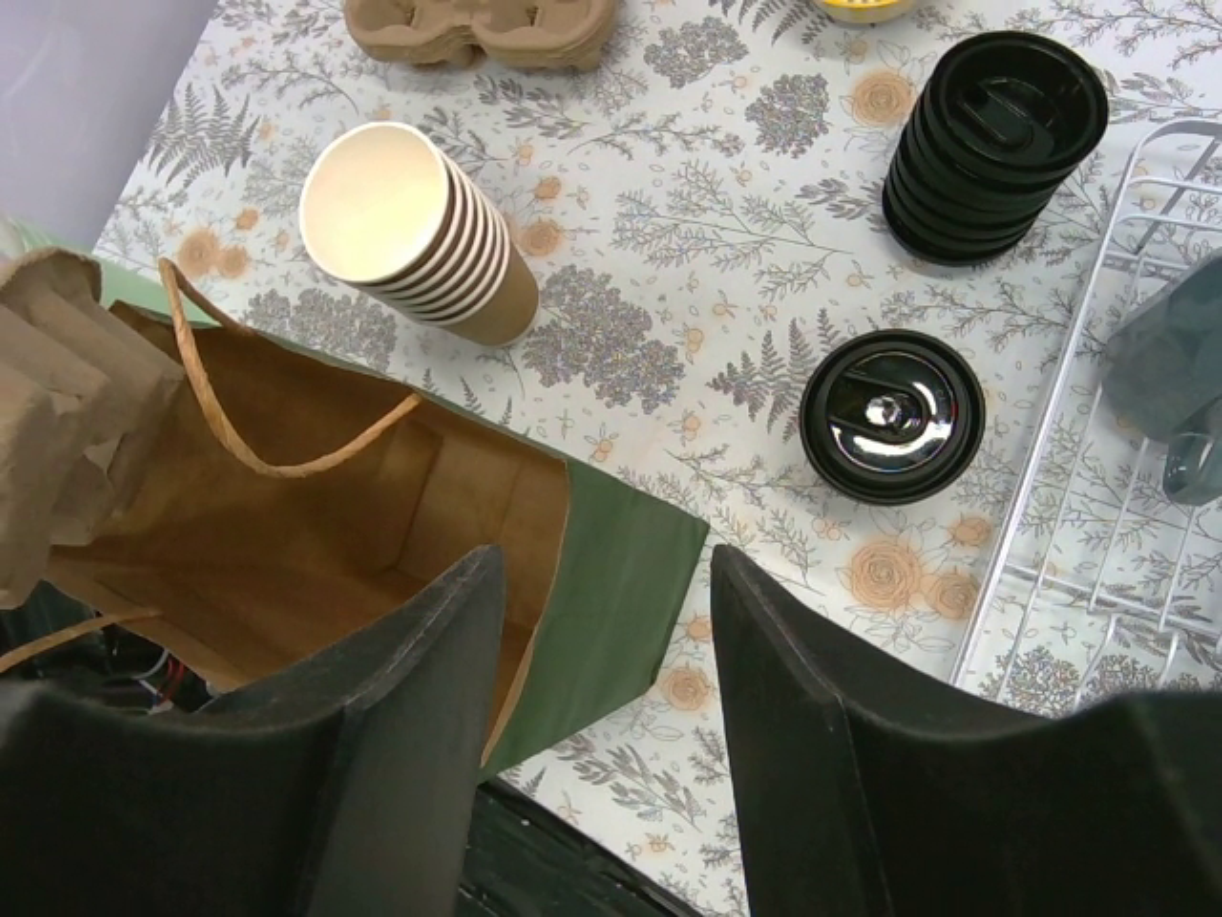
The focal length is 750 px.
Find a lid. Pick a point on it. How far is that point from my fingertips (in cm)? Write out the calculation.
Where the fingertips would meet: pixel (604, 563), depth ≈ 14.9 cm
Lid: pixel (892, 402), depth ≈ 36.5 cm
Forward = object depth - fingertip depth = 36.5 - 14.9 = 21.6 cm
Right of the fingertips ≈ 13.8 cm
Down from the fingertips ≈ -5.1 cm
Total distance = sqrt(forward^2 + right^2 + down^2) = sqrt(21.6^2 + 13.8^2 + (-5.1)^2) = 26.1 cm
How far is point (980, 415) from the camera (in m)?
0.360
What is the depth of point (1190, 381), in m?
0.341
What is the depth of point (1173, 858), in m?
0.032
